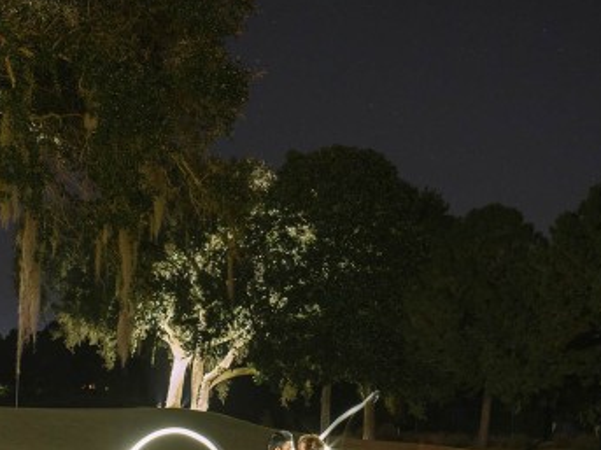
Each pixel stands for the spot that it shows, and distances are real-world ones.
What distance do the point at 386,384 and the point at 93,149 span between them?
54395 millimetres

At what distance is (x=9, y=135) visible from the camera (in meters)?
18.9

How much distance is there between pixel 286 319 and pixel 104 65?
47.8m

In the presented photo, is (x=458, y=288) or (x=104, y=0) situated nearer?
(x=104, y=0)

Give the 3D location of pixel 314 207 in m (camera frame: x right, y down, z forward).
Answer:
(0.70, -0.89, 68.88)

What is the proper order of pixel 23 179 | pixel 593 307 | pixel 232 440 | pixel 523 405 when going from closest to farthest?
pixel 23 179 → pixel 232 440 → pixel 593 307 → pixel 523 405

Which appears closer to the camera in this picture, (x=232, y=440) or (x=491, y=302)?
(x=232, y=440)

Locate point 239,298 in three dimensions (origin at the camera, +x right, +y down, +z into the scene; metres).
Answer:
(-3.00, 3.60, 65.51)

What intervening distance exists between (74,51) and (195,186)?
10.4 feet

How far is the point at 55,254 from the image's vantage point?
73.1 feet

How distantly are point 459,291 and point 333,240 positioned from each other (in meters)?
11.8

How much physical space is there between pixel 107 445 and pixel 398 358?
103 ft

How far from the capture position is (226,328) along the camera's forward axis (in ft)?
215

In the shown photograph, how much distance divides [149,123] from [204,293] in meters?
44.9

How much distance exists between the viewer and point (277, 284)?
66.2 metres

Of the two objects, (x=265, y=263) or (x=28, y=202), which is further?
(x=265, y=263)

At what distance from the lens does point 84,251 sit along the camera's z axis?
21.9 m

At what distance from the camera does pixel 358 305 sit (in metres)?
68.4

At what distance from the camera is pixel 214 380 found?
71.2 metres

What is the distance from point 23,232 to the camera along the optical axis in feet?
68.6

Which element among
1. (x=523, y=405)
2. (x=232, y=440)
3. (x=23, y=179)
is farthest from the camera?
(x=523, y=405)

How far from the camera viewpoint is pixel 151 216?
69.9 ft

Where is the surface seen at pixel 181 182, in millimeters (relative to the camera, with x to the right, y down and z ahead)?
(-1918, -677, 21520)
